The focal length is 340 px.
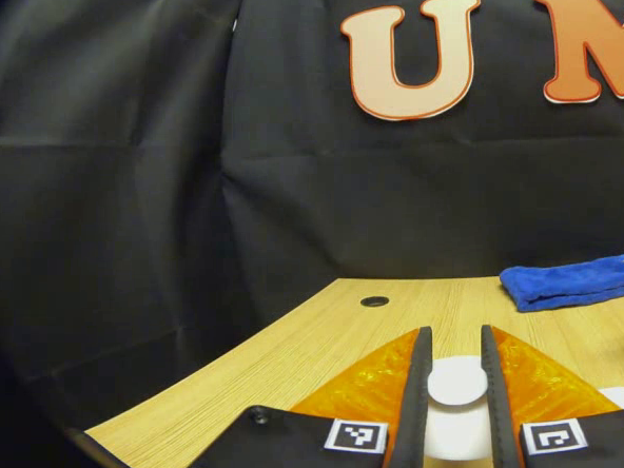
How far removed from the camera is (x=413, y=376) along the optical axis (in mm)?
103

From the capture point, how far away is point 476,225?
2.090ft

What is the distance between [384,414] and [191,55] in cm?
81.0

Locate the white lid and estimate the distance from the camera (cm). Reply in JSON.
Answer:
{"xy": [457, 417], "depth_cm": 8.6}

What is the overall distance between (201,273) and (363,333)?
1.295 ft

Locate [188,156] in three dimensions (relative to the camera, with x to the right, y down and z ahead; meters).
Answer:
(-0.285, -0.171, 0.695)

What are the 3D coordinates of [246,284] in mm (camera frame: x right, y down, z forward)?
(-179, 146, 870)

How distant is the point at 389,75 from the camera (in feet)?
2.10

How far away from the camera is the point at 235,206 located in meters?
0.82

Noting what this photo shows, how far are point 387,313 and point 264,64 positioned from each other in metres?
0.69

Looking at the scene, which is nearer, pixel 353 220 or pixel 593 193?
pixel 593 193

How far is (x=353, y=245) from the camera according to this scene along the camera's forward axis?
785mm

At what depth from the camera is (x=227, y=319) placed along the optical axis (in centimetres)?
78.6

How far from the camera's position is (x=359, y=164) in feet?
2.35

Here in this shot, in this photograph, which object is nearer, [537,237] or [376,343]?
[376,343]

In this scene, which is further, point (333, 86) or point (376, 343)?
point (333, 86)

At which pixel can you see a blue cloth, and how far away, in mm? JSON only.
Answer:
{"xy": [587, 280], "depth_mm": 437}

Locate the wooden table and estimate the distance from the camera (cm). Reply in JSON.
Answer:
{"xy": [579, 330], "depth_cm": 35.5}

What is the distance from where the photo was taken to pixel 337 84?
0.70 meters

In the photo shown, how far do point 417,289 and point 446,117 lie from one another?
416 mm
